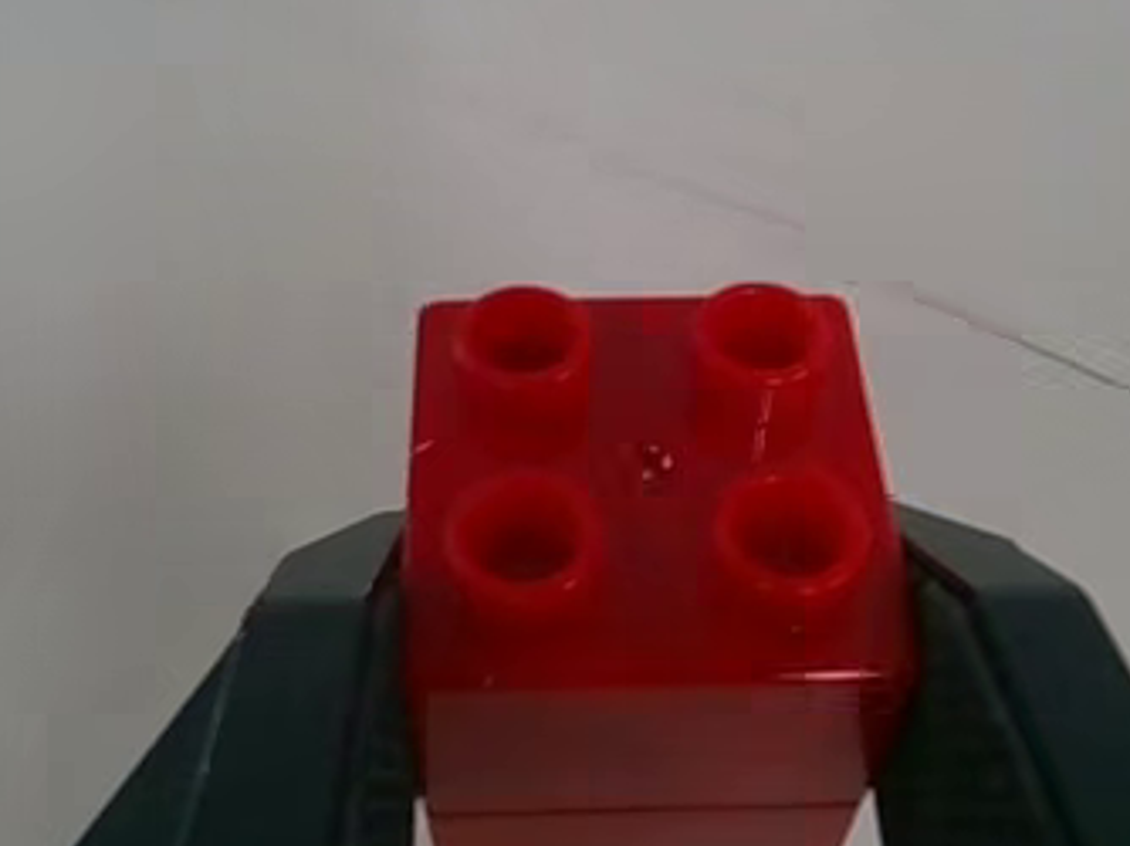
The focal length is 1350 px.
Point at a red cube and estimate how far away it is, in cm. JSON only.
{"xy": [654, 587], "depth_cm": 8.2}
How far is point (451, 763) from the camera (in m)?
0.086
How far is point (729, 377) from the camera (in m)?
0.085
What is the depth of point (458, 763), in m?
0.086
